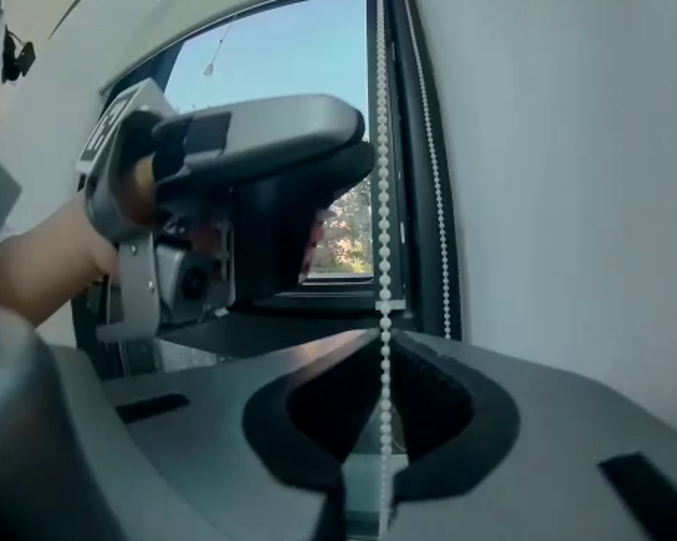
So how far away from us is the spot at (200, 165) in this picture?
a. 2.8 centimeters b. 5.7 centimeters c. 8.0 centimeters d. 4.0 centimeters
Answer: c
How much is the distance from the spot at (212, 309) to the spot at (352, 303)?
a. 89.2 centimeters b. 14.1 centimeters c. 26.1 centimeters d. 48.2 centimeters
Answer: b
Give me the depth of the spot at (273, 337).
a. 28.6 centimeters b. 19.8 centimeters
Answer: a
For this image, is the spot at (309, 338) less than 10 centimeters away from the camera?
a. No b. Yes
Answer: a
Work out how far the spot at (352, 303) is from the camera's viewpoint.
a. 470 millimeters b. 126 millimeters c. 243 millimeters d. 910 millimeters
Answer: c
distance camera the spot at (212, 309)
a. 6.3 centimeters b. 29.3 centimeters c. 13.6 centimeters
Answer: c
